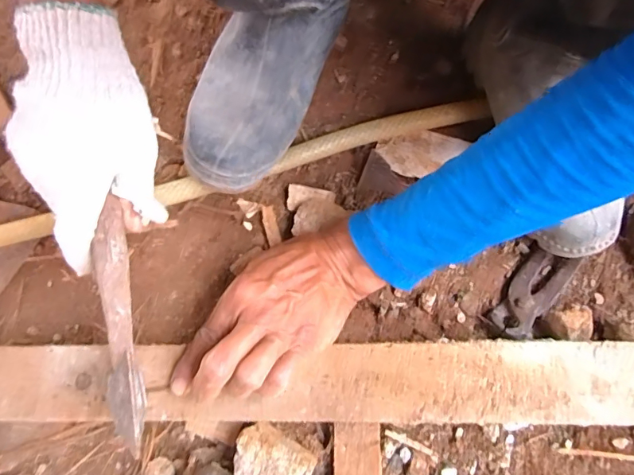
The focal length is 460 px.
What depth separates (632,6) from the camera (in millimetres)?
301

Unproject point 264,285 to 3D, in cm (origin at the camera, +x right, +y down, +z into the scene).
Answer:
(-3.8, 3.3, 32.0)

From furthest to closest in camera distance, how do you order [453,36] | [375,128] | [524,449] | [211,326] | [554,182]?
[453,36]
[375,128]
[524,449]
[211,326]
[554,182]

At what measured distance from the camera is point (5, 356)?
1.131ft

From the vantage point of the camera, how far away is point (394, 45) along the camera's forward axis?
48.7 cm

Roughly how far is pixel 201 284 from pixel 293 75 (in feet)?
0.649

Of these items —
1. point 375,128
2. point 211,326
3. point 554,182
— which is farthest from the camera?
point 375,128

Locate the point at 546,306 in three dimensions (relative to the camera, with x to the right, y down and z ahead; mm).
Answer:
(188, 57, 396)

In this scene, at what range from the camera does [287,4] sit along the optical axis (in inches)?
12.42

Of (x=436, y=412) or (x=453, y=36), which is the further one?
(x=453, y=36)

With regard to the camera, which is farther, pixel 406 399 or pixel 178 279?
pixel 178 279

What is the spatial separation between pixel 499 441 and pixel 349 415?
0.420ft

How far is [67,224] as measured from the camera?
30.1 centimetres

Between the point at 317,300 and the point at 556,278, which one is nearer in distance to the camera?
the point at 317,300

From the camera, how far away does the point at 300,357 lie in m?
0.318

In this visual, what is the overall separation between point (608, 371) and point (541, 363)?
4.6 cm

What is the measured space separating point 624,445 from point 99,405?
403 mm

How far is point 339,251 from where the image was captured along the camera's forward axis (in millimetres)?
344

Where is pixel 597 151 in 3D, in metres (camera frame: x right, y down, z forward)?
(0.145, -0.045, 0.248)

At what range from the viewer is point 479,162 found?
11.40 inches

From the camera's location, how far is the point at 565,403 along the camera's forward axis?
33.8cm

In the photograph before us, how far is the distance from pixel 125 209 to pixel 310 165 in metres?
0.183

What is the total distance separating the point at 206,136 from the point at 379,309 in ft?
0.685
